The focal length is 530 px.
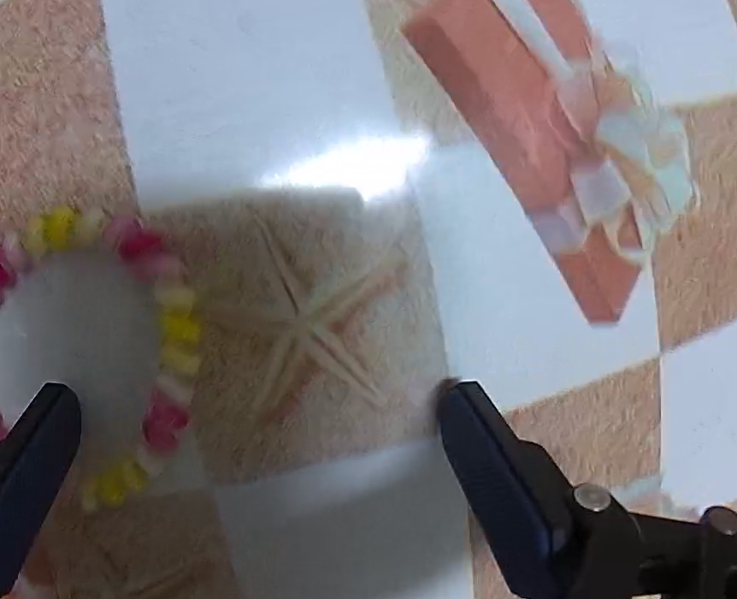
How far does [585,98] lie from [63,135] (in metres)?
0.134

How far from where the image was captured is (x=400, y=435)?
0.126 m

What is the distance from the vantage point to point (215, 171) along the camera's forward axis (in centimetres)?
11.2

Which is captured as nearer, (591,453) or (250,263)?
(250,263)

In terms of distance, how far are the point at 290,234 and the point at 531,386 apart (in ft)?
0.238

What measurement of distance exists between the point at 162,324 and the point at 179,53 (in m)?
0.064

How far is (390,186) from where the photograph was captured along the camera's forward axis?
0.393 ft

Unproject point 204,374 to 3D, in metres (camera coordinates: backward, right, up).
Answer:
(-0.116, -0.037, -0.018)

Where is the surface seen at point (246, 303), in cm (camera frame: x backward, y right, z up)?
(-11.6, -2.7, -0.1)

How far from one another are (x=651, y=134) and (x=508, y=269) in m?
0.061

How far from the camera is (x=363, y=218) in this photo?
120mm

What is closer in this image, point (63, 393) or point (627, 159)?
point (63, 393)

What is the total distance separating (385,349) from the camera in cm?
12.4

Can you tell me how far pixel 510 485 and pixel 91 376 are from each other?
0.094 m

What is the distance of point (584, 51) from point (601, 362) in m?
0.083

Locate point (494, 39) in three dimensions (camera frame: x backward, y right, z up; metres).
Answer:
(-0.121, 0.035, 0.065)

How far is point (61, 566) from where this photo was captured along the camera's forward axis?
0.114 metres

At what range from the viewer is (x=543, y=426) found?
0.438 ft

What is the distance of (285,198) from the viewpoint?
116 millimetres

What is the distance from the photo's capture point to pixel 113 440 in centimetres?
11.3

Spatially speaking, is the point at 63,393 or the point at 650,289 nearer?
the point at 63,393
